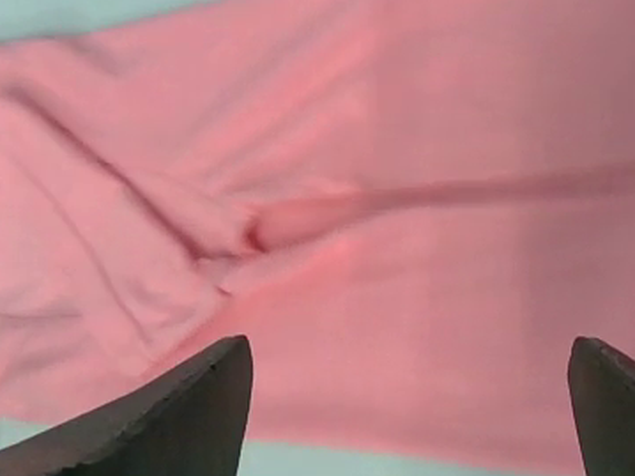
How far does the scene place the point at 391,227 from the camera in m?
0.29

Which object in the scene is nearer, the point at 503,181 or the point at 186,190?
the point at 503,181

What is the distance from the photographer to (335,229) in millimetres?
300

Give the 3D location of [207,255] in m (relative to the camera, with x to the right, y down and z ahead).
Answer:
(-0.050, 0.009, 0.333)

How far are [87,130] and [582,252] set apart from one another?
25.5 cm

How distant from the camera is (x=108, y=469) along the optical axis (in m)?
0.08

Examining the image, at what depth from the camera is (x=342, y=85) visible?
0.972ft

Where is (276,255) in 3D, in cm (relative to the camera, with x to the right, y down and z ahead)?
(-1.7, 0.8, 31.2)

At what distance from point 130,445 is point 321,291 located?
0.720 ft

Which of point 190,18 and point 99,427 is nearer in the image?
point 99,427

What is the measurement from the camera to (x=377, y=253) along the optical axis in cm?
29.1

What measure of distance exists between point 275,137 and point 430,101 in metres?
0.07

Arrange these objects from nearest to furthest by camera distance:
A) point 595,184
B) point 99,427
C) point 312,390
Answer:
point 99,427
point 595,184
point 312,390

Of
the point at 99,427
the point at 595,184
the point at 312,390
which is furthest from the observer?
the point at 312,390

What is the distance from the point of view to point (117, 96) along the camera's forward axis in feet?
1.19

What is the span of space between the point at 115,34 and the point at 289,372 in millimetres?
188

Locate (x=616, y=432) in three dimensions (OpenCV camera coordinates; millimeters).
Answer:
(50, 32, 108)

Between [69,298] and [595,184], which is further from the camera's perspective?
[69,298]

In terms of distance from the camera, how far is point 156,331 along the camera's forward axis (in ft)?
1.14

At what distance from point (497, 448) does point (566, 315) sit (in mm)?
63

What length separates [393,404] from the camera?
29.1cm

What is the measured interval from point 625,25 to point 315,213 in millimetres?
144

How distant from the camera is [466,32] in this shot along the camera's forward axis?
269mm
